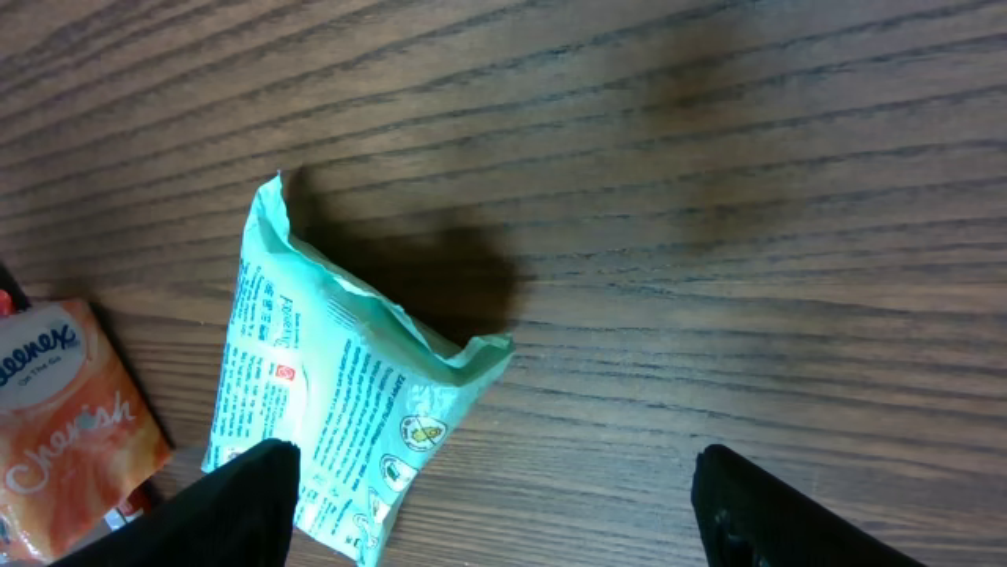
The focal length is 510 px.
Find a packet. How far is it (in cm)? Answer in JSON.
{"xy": [348, 383], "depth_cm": 13.3}
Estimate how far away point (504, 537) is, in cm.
18.1
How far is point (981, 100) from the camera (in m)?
0.10
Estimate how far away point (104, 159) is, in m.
0.16
